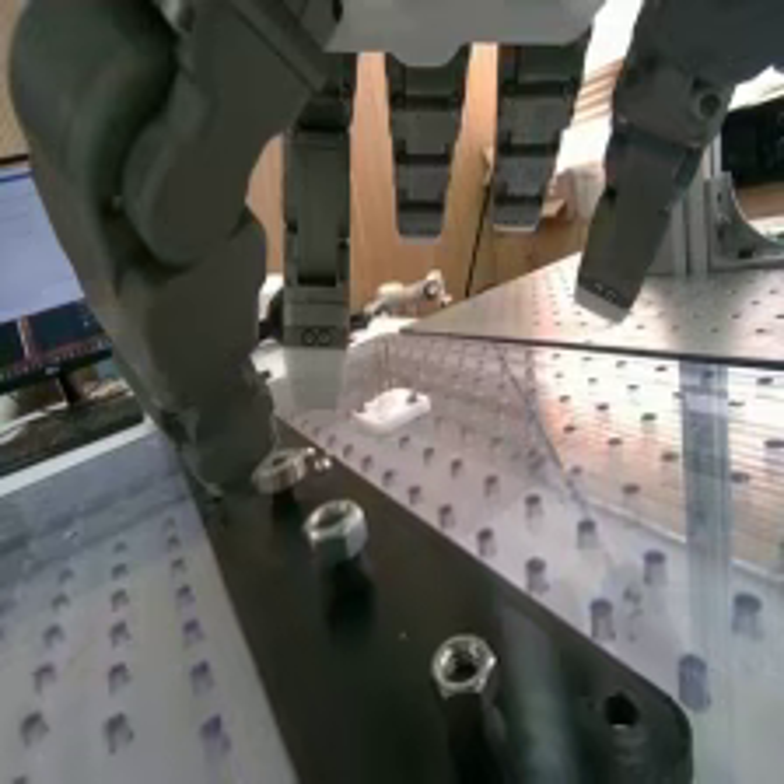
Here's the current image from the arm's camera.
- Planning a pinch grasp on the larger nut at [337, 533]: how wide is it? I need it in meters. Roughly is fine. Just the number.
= 0.02
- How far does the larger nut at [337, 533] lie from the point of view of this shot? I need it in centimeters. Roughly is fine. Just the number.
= 15
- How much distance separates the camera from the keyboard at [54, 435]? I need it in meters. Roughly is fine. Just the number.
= 0.81
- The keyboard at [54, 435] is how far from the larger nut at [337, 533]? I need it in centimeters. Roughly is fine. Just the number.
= 87
